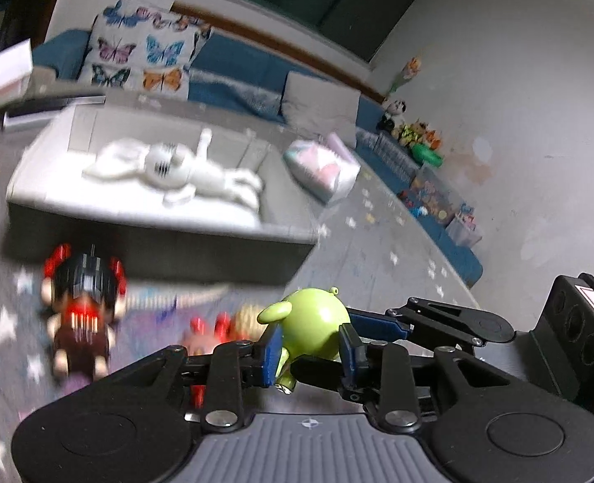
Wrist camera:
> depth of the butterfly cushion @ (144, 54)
119.2 cm.
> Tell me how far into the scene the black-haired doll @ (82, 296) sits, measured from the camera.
About 16.2 cm from the camera.
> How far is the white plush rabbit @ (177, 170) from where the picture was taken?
32.3 cm.
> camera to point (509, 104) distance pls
Depth: 168.7 cm.
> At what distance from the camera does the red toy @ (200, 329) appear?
Around 22.4 cm.
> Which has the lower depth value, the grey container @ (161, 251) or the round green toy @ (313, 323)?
The round green toy, by the look of it.
